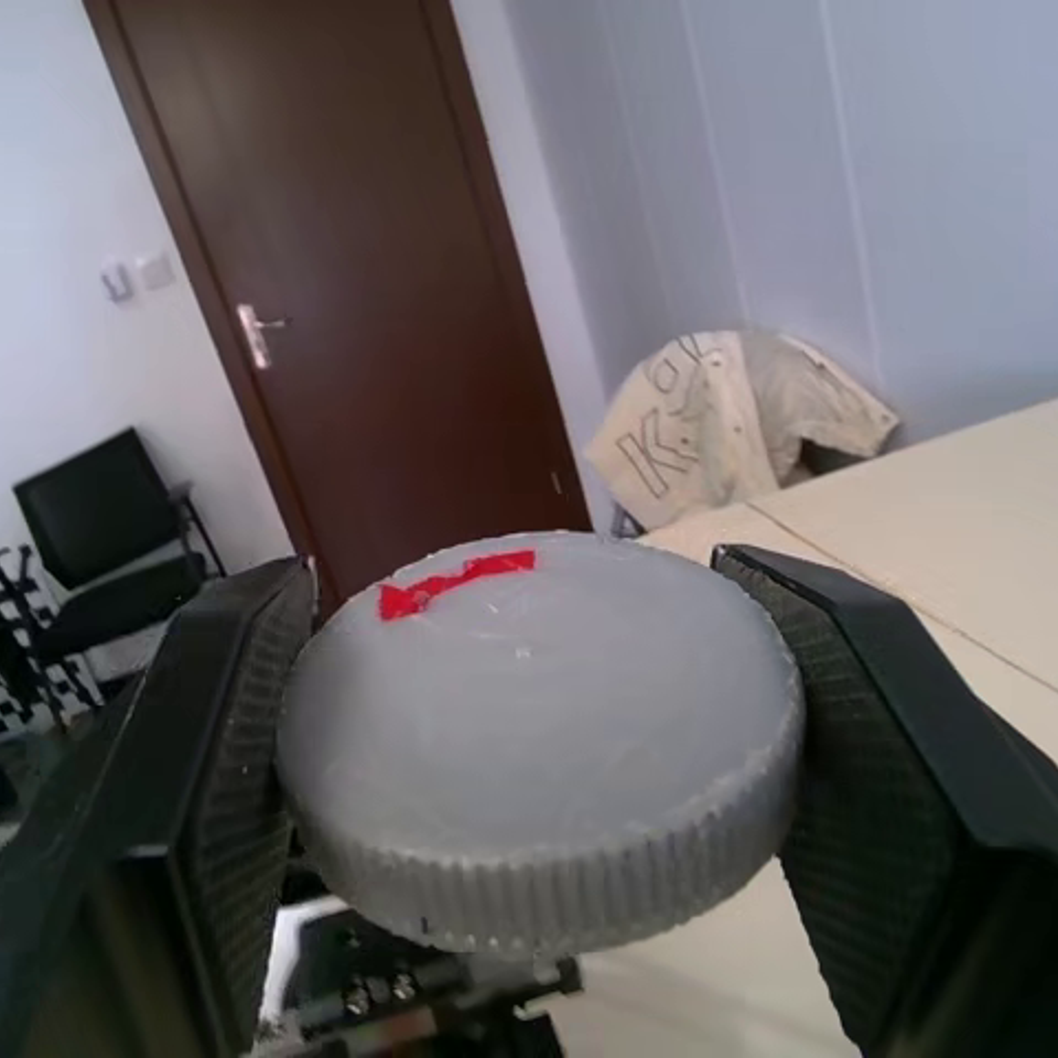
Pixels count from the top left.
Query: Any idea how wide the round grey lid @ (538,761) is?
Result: ~4.6 centimetres
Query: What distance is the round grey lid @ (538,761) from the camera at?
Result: ~7.2 centimetres
